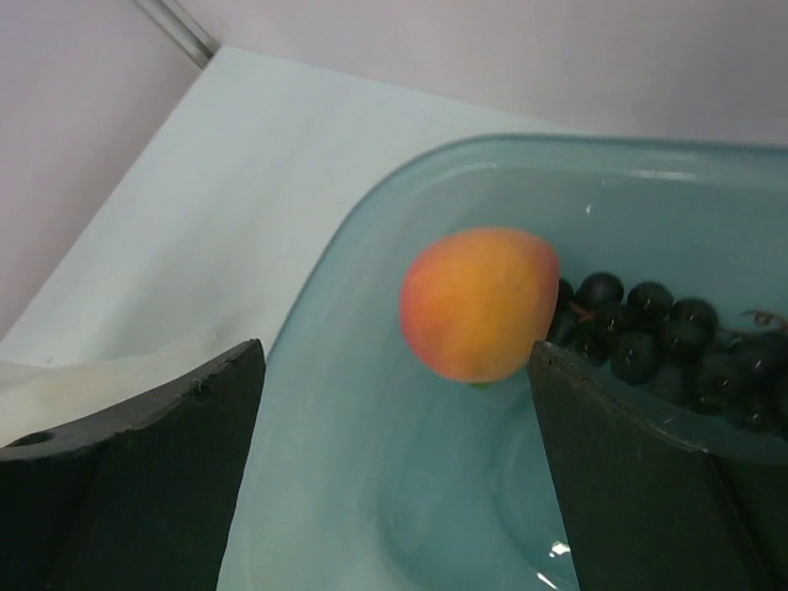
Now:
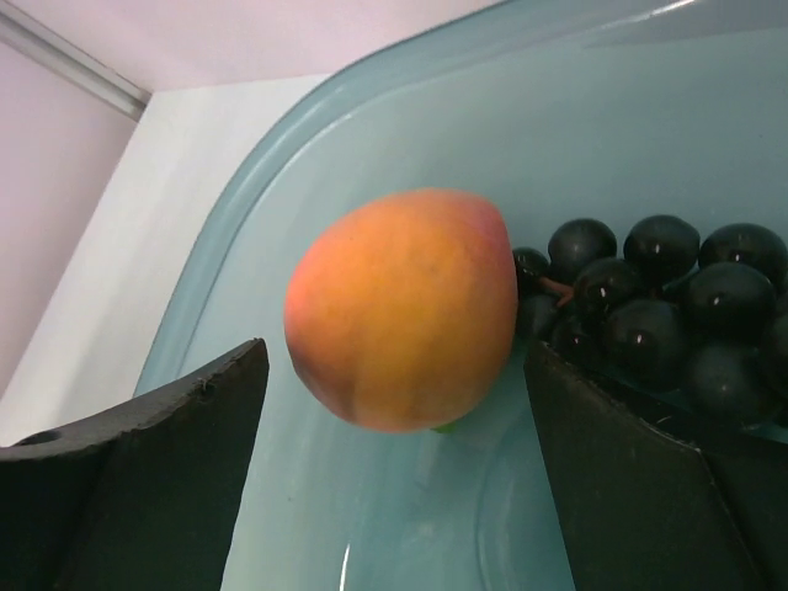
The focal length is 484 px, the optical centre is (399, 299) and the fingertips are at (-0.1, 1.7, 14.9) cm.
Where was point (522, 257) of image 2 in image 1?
[560, 286]
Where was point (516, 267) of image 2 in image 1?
[558, 293]
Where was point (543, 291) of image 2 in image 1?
[568, 309]
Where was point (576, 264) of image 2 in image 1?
[599, 300]
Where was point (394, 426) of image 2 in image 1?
[461, 376]
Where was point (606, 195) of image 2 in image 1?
[623, 261]
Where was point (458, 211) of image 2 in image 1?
[537, 252]
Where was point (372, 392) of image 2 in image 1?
[462, 353]
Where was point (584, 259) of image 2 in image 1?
[604, 298]
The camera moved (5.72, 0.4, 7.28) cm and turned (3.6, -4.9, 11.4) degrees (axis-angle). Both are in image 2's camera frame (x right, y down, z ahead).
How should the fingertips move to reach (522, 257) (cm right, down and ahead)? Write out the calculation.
Same point in image 1: (560, 286)
Lens distortion: small
With the camera's turn undone = (560, 286) rotated by (-3.6, 4.9, -11.4) degrees = (604, 280)
Parallax in x = 604 − 522 = 82 px
Pixels from centre = 604 − 399 = 205 px
Depth = (focal length × move right − pixels from centre × move ahead) / parallax = (484 × 5.72 − 205 × 7.28) / 82 = (2768.48 − 1492.4) / 82 = 1276.08 / 82 = 15.6 cm
Right of the camera = (x − centre x) × depth / focal length = (522 − 399) × 15.6 / 484 = 4.0 cm
Down from the camera = (y − centre y) × depth / focal length = (257 − 299) × 15.6 / 484 = -1.4 cm
From the fingertips = (right, down, depth) − fingertips = (4.0, -1.4, 15.6) − (-0.1, 1.7, 14.9) = (4.1, -3.1, 0.7) cm
Would closing now pinch that exact spot? no
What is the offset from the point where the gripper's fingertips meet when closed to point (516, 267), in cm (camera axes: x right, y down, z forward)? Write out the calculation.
Same point in image 1: (558, 293)
Lens distortion: small
With the camera's turn undone = (558, 293) rotated by (-3.6, 4.9, -11.4) degrees = (603, 287)
Parallax in x = 603 − 516 = 87 px
Pixels from centre = 603 − 399 = 204 px
Depth = (focal length × move right − pixels from centre × move ahead) / parallax = (484 × 5.72 − 204 × 7.28) / 87 = (2768.48 − 1485.12) / 87 = 1283.36 / 87 = 14.8 cm
Right of the camera = (x − centre x) × depth / focal length = (516 − 399) × 14.8 / 484 = 3.6 cm
Down from the camera = (y − centre y) × depth / focal length = (267 − 299) × 14.8 / 484 = -1.0 cm
From the fingertips = (right, down, depth) − fingertips = (3.6, -1.0, 14.8) − (-0.1, 1.7, 14.9) = (3.7, -2.7, -0.1) cm
Would closing now pinch that exact spot? no
